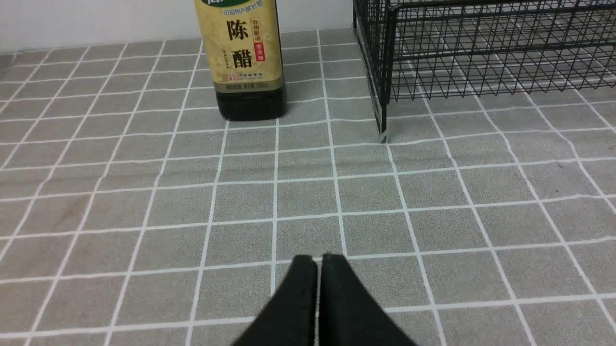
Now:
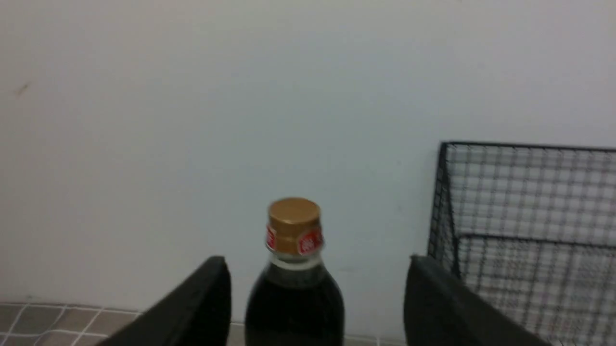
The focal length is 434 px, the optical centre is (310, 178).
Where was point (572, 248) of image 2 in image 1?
out of view
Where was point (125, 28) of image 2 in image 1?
out of view
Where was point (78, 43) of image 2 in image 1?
out of view
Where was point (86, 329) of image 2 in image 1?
[43, 62]
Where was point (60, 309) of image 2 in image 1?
[12, 55]
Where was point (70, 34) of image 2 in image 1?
out of view
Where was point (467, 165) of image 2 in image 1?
out of view
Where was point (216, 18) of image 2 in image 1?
out of view
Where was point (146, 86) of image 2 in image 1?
out of view
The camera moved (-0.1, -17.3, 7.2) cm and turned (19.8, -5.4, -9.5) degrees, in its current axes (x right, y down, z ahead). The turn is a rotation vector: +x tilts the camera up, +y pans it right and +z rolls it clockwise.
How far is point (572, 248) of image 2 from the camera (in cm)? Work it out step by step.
Same point in image 1: out of view, so can't triangulate
Depth by eye ≈ 43.5 cm
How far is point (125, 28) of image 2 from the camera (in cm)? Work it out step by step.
Same point in image 1: out of view, so can't triangulate
Depth by eye ≈ 41.9 cm
